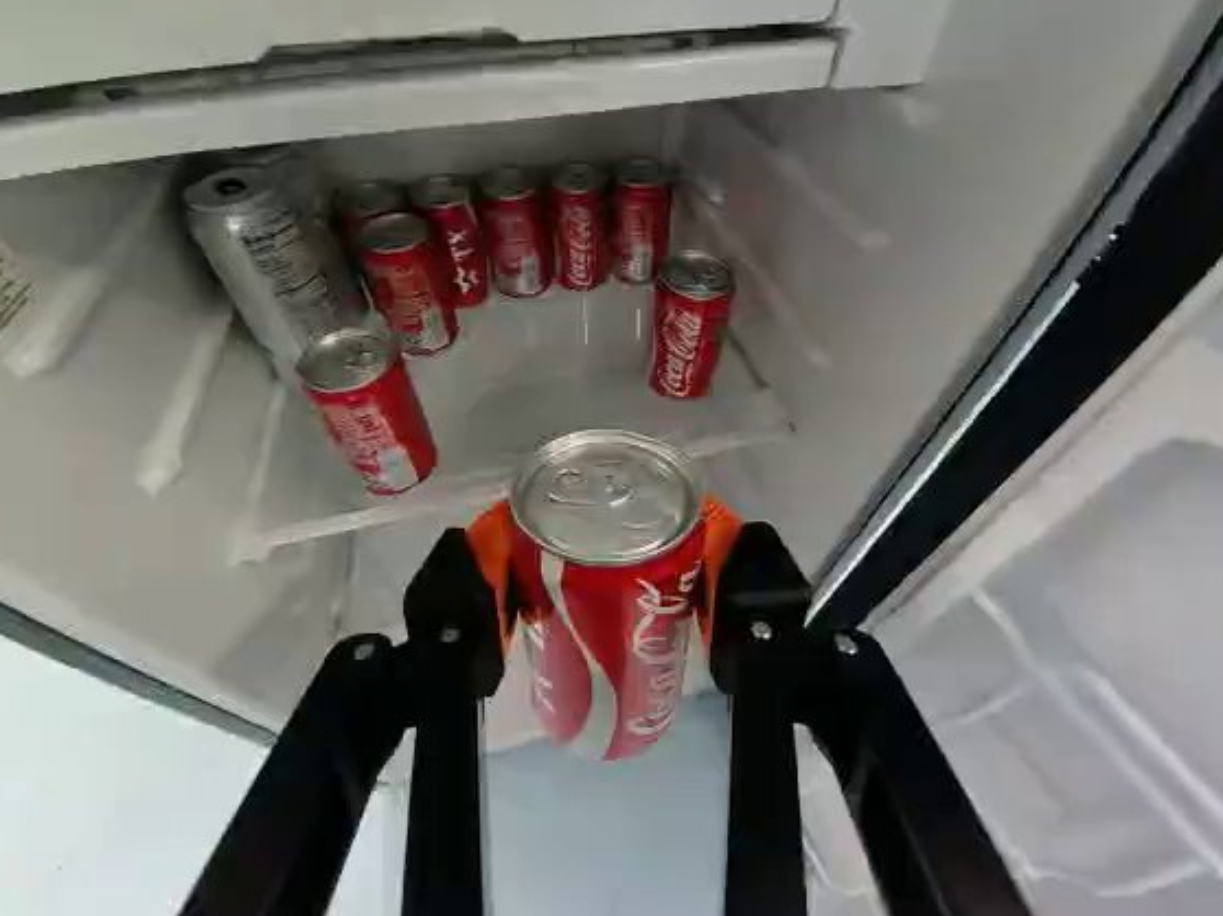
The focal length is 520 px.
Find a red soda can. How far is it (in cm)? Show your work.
Pixel: (404, 264)
Edge pixels: (389, 215), (430, 351)
Span in pixels = √((430 - 389)² + (351 - 215)²) = 142 px
True span ≈ 11.0 cm
Distance from the camera = focal length × true span / span in pixels = 520 × 11.0 / 142 = 40.3 cm
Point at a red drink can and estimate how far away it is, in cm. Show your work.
Pixel: (579, 211)
Edge pixels: (578, 163), (578, 290)
Span in pixels = 290 - 163 = 127 px
True span ≈ 11.2 cm
Distance from the camera = focal length × true span / span in pixels = 520 × 11.2 / 127 = 45.9 cm
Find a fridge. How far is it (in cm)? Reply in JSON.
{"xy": [965, 112], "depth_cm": 21.4}
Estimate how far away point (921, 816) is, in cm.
8.7
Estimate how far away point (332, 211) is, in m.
0.429
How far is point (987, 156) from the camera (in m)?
0.209
